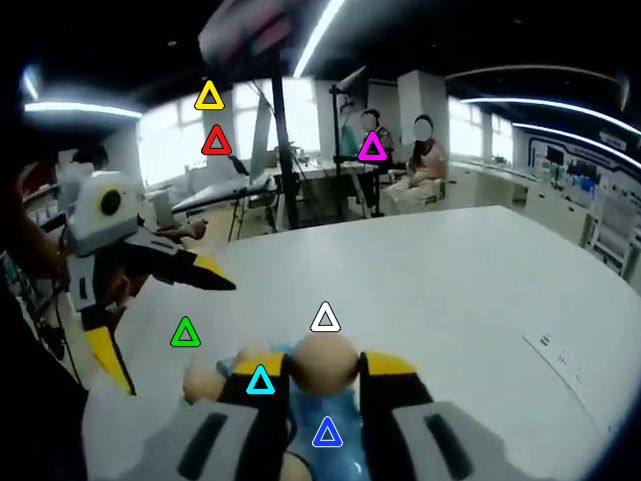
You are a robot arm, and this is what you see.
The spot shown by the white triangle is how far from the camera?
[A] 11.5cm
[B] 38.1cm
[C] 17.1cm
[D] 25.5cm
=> D
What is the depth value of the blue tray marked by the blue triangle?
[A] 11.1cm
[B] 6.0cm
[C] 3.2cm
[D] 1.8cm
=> A
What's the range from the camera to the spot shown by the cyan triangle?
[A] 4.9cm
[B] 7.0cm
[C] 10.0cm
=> B
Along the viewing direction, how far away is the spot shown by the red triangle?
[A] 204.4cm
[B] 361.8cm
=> B
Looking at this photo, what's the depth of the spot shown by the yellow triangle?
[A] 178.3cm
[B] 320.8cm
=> B
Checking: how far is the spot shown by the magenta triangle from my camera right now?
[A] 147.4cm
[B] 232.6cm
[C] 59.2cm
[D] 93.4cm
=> B
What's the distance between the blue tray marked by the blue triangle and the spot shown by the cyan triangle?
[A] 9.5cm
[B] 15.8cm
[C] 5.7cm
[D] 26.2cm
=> A
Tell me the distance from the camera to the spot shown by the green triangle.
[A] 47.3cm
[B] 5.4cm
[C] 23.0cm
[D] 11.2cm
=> C
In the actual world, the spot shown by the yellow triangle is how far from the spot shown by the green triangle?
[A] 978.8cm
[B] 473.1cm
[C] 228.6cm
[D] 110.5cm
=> B
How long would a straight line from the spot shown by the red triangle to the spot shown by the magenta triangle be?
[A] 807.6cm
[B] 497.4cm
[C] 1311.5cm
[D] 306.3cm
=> D
